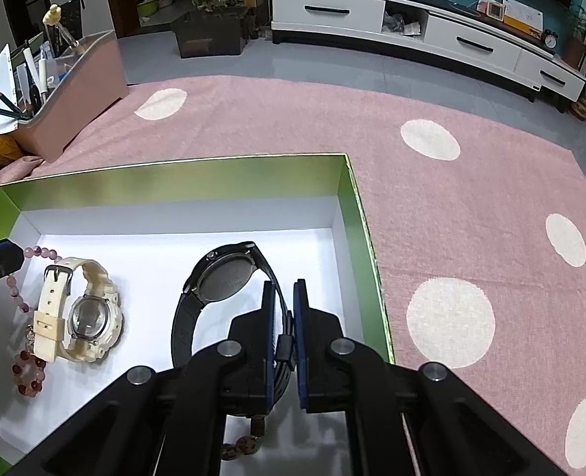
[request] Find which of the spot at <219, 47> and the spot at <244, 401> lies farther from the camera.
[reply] the spot at <219, 47>
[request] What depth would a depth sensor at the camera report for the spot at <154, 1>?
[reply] approx. 2043 mm
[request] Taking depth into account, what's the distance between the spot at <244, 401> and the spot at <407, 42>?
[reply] approx. 1722 mm
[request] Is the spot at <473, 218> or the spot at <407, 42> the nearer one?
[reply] the spot at <473, 218>
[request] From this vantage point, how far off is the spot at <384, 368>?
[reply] approx. 68 mm
